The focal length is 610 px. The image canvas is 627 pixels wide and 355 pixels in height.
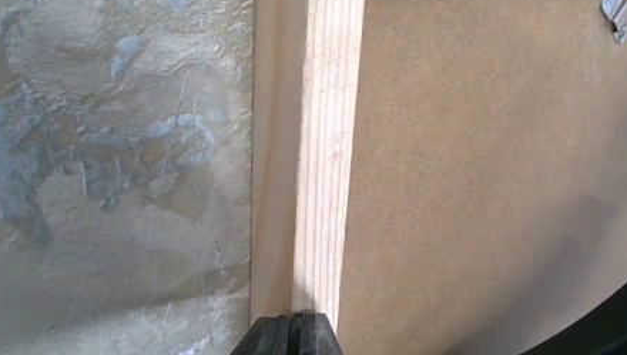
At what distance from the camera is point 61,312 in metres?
0.132

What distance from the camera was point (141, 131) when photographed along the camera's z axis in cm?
12.9

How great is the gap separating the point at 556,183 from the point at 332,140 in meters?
0.104

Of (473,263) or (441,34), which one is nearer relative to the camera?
(441,34)

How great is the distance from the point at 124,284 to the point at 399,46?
0.283 ft

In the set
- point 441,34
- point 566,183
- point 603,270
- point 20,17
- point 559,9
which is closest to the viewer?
point 20,17

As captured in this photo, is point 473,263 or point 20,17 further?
point 473,263

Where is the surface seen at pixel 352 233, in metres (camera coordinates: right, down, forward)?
(0.010, 0.015, 0.162)

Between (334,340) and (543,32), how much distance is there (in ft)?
0.374

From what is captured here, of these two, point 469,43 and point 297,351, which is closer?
point 297,351

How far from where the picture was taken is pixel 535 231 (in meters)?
0.209

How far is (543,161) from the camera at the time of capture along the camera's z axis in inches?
7.81

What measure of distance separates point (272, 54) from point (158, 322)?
69 millimetres

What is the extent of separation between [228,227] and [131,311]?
30mm

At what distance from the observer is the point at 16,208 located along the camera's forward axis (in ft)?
0.393

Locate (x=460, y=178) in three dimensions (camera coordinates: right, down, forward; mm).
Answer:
(43, 1, 179)

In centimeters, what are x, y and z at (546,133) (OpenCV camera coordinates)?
(7.4, -1.4, 19.5)

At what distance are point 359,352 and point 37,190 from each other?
4.07 inches

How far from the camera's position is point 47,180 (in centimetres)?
12.1

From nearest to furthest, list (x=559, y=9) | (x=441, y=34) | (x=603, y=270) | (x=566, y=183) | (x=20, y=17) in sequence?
(x=20, y=17) < (x=441, y=34) < (x=559, y=9) < (x=566, y=183) < (x=603, y=270)

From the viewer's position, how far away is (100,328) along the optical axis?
0.139 metres

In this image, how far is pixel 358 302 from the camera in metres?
0.173

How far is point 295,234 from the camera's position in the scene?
140 mm
